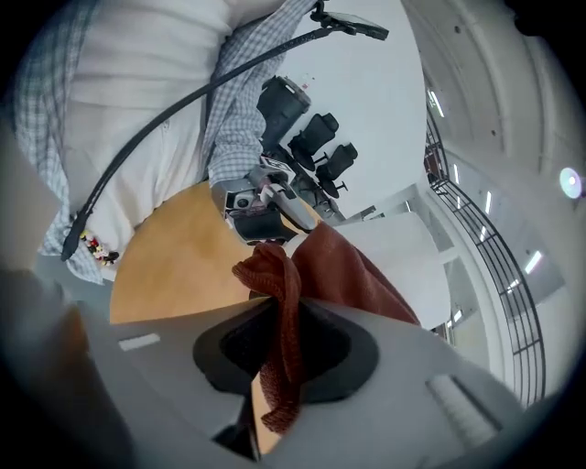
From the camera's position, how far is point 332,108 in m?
1.581

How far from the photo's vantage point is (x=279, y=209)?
8.21 inches

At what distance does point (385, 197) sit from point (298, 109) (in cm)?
238.0

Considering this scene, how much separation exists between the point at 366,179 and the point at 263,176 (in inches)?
107.61

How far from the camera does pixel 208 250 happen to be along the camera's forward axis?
0.291 meters

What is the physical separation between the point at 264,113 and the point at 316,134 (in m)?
0.818

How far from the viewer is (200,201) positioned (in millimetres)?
318

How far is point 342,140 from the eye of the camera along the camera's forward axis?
1.912 m

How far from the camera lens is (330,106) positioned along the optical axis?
5.129 ft

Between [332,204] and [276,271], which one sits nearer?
[276,271]

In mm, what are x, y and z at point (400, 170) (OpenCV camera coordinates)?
(2061, -1114, 2086)

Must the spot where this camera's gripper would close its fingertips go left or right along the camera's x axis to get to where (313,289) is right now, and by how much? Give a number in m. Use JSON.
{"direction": "right", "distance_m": 0.026}

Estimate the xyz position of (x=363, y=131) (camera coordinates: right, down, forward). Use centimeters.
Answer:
(112.6, -154.6, 175.3)

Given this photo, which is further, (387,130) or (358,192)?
(358,192)

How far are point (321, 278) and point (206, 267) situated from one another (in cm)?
27.2

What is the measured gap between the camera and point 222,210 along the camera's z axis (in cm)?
21.1

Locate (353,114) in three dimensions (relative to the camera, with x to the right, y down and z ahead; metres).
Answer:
(0.933, -1.714, 1.599)

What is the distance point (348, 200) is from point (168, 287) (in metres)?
2.965

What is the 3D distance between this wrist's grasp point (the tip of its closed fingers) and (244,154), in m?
0.227

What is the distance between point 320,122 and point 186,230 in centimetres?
221.8

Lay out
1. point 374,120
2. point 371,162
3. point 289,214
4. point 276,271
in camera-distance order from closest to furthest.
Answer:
point 276,271, point 289,214, point 374,120, point 371,162

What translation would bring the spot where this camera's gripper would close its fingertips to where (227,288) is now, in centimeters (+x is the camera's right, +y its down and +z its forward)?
(-14.0, 8.1, 18.1)

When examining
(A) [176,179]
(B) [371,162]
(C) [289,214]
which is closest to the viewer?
(C) [289,214]

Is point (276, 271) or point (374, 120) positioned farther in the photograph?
point (374, 120)

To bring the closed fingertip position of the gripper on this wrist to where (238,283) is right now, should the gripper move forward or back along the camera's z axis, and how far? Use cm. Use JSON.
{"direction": "forward", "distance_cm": 20.4}

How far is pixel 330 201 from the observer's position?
8.116 feet

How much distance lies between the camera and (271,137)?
5.408 feet
